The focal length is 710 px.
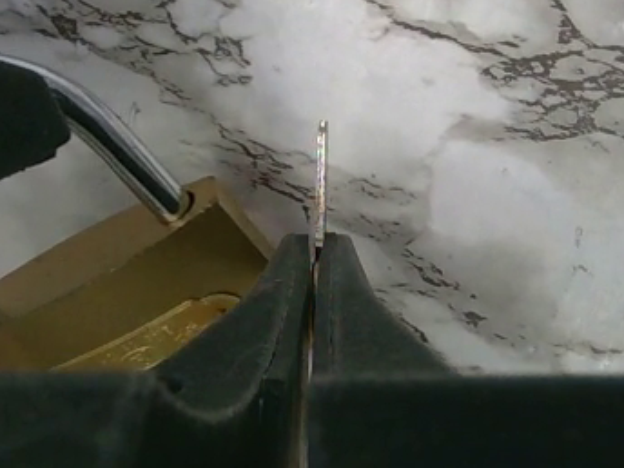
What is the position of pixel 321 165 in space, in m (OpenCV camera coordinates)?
(0.002, -0.016, 0.165)

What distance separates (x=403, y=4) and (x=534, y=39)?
0.030m

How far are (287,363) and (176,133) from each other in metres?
0.098

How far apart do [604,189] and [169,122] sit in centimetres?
10.2

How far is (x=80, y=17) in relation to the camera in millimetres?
169

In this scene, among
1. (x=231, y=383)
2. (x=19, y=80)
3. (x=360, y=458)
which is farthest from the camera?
(x=19, y=80)

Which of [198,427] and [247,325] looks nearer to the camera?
[198,427]

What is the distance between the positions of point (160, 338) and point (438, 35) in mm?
89

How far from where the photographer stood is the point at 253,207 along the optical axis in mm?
173

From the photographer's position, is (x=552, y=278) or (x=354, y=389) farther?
(x=552, y=278)

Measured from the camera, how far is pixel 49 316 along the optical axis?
0.150 meters

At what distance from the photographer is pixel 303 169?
16.8 centimetres

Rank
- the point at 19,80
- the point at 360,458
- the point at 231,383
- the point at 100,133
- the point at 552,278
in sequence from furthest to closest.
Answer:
1. the point at 552,278
2. the point at 100,133
3. the point at 19,80
4. the point at 231,383
5. the point at 360,458

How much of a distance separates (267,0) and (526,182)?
0.072 m

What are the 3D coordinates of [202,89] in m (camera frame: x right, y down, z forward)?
(-0.026, -0.034, 0.168)

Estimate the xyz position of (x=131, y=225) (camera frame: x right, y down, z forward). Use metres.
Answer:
(-0.039, -0.002, 0.156)

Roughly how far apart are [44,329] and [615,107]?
0.425 ft

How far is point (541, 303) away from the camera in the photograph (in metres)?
0.165

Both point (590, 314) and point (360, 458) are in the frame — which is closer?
point (360, 458)

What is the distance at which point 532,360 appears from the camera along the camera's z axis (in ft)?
0.555

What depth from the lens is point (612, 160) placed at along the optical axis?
15.3 cm

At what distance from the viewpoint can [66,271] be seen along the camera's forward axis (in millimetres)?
155

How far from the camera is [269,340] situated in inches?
3.67
